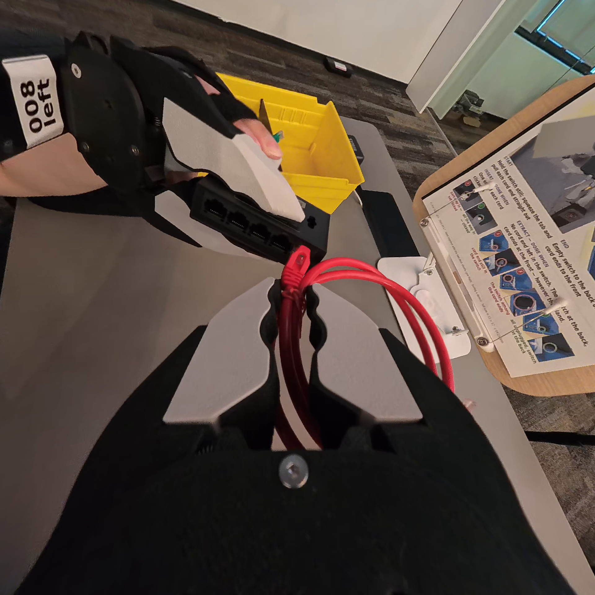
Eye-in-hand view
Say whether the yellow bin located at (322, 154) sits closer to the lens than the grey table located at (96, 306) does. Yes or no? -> No.
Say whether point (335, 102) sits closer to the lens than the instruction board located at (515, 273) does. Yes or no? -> No.
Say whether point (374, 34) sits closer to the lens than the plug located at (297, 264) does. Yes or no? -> No.
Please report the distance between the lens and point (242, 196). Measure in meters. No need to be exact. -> 0.15 m.
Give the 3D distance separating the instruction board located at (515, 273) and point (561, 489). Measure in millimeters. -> 1893 mm.
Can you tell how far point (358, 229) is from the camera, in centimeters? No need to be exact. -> 54 cm.
